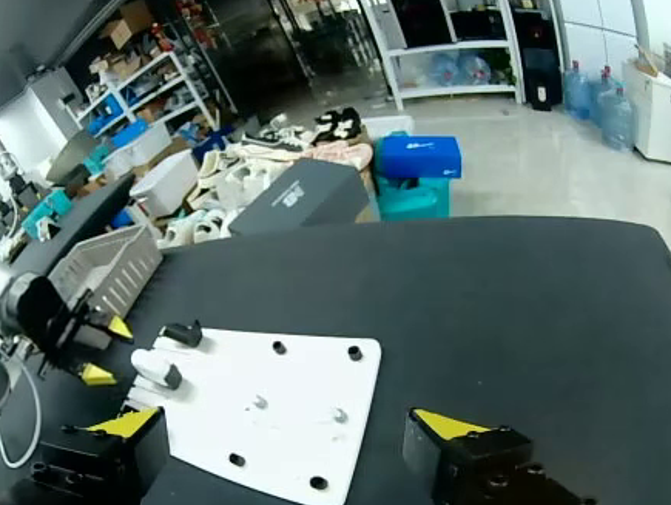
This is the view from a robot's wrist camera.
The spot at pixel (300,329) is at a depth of 34 cm.
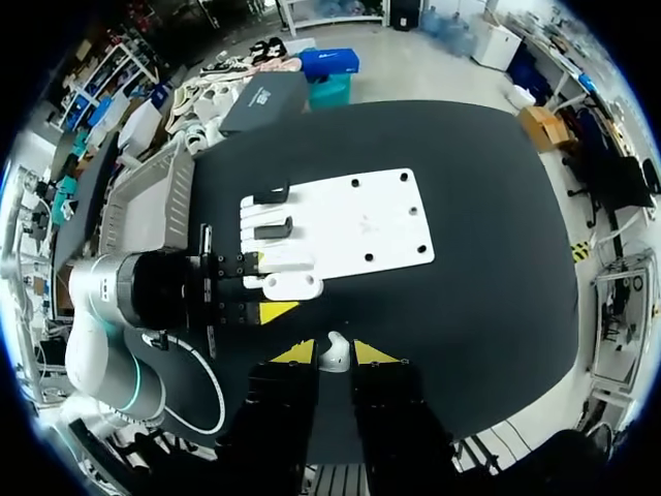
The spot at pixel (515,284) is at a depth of 29 cm.
